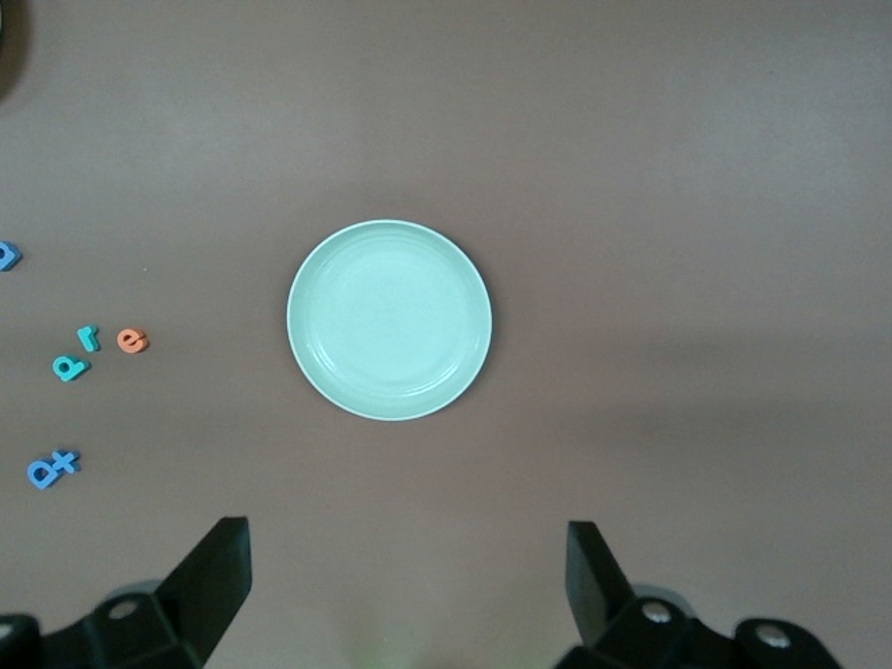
[request] How far ahead along the tool axis is the green plate at pixel 388,303 from the TCP (cm)? Reply in plain English.
[reply] Around 38.3 cm forward.
[request] What's the sideways correction so the jaws line up with the green plate at pixel 388,303 (cm)? Reply in plain English.
[reply] Looks like 4.7 cm to the left.
